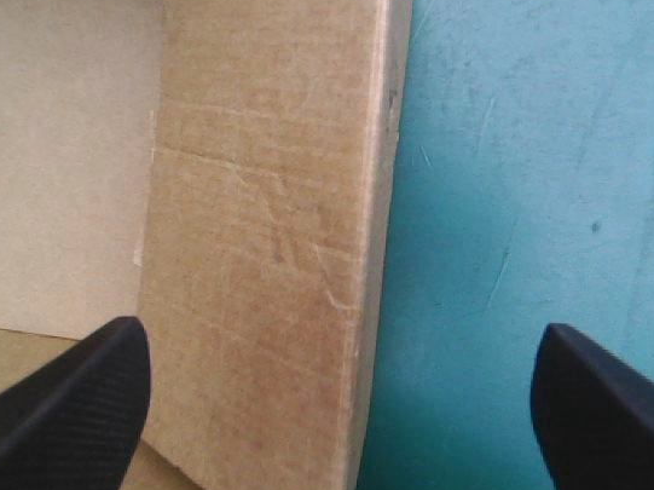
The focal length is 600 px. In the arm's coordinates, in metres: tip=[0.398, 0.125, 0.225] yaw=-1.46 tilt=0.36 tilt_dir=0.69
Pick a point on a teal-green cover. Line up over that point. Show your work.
Teal-green cover: at (554, 126)
Going straight down, the gripper lands at: (401, 259)
Offset right in the picture ≈ 0.061 m
Offset up in the picture ≈ 0.059 m
Picture right, in the arm's axes = (cos(yaw), sin(yaw)) = (cos(-1.46), sin(-1.46)) = (0.111, -0.994)
Picture up, in the arm's axes = (-sin(yaw), cos(yaw)) = (0.994, 0.111)
Move = offset right × picture right + offset up × picture up = 0.061 × (0.111, -0.994) + 0.059 × (0.994, 0.111) = (0.065, -0.054) m
New position = tip + move = (0.398, 0.125) + (0.065, -0.054) = (0.463, 0.071) m
Length of the move = √(0.065² + (-0.054)²) = 0.085 m
Already lined up (within 0.02 m)? 0.085 ≥ 0.02, so no
